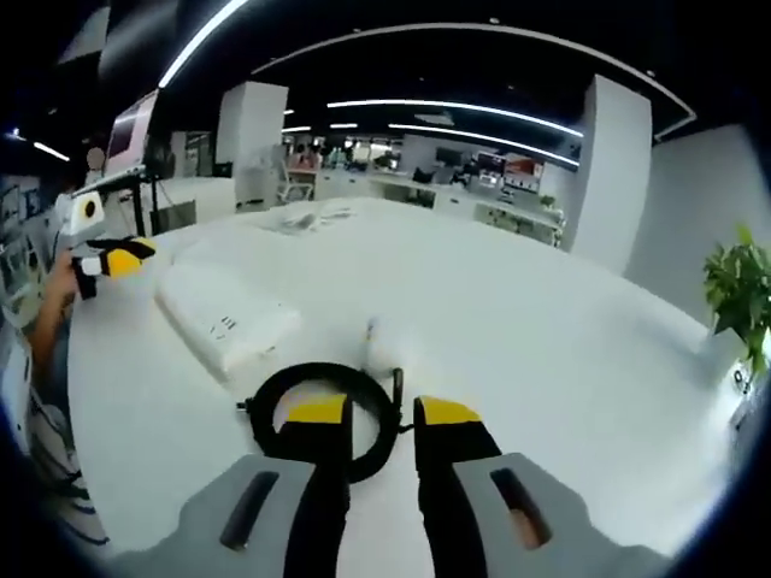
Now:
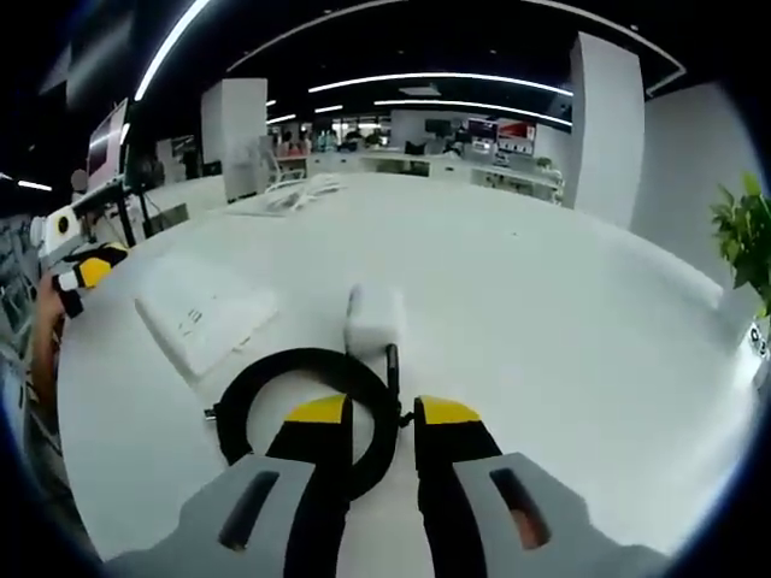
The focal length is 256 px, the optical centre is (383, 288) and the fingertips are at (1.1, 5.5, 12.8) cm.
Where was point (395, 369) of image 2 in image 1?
[400, 388]
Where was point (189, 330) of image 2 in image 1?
[223, 335]
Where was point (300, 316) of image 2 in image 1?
[319, 332]
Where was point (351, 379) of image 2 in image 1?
[362, 392]
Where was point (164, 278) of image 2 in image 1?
[191, 281]
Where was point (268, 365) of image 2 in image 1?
[293, 373]
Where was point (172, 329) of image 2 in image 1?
[203, 331]
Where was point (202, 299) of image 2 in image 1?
[230, 307]
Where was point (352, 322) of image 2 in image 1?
[370, 346]
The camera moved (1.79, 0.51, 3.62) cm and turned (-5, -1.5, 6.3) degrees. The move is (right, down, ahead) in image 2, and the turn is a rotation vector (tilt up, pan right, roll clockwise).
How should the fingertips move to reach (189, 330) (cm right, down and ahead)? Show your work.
Match in image 1: (223, 335)
Lens distortion: too large to triangulate
Depth by eye ≈ 13.9 cm
Right of the camera ≈ -13.5 cm
Down from the camera ≈ 2.9 cm
From the fingertips = (right, down, depth) − fingertips = (-13.5, 2.9, 13.9) − (1.1, 5.5, 12.8) = (-14.6, -2.6, 1.1) cm
Would closing now pinch that exact spot? no
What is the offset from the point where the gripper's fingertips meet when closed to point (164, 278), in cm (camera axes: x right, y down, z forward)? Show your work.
Match in image 1: (191, 281)
Lens distortion: too large to triangulate
Depth by eye ≈ 18.9 cm
Right of the camera ≈ -22.4 cm
Down from the camera ≈ -1.0 cm
From the fingertips = (right, down, depth) − fingertips = (-22.4, -1.0, 18.9) − (1.1, 5.5, 12.8) = (-23.5, -6.5, 6.1) cm
Would closing now pinch that exact spot? no
